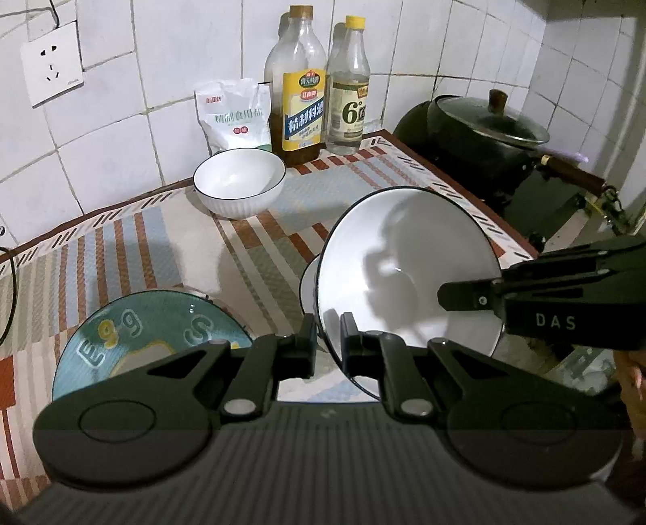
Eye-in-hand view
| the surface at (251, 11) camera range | 0.321 meters |
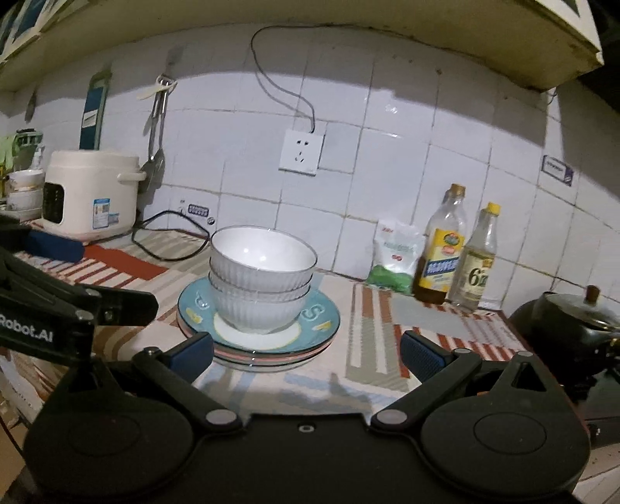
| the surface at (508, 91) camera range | 0.461 meters |
